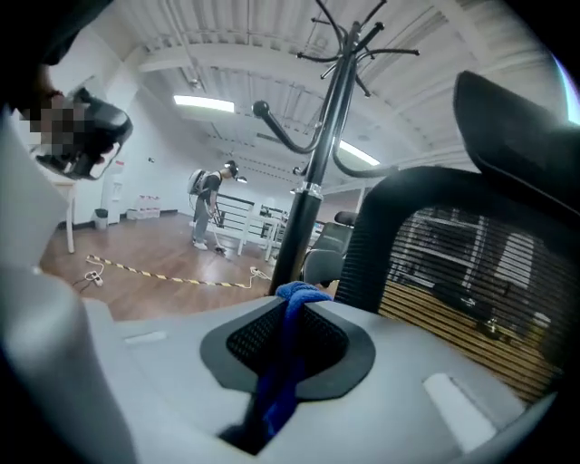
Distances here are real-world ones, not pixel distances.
> What is the direct line distance between pixel <260, 294> and pixel <403, 217>? A rough figure will do.
1588 millimetres.
> Please estimate how far pixel <294, 103> lies from pixel <280, 274>. A rough figure will do.
3111 millimetres.
> Estimate the real-world distance between pixel <184, 292> and pixel <305, 124>. A rough figure will do.
3675 millimetres.
> From where the camera stands, is pixel <184, 292> or pixel <293, 251> closer?
Pixel <293, 251>.
> Compute the depth of pixel <305, 124> in camera coordinates. A rough figure will do.
2679 millimetres.
> Tell me the distance from the viewpoint to pixel <280, 274>. A rough figure will do.
254 millimetres.
> Depth of pixel <294, 103> from the viewer? A rough figure will do.
2087 millimetres.
> Figure out whether pixel <403, 217> or pixel <260, 294> is nearer the camera.
Pixel <403, 217>.
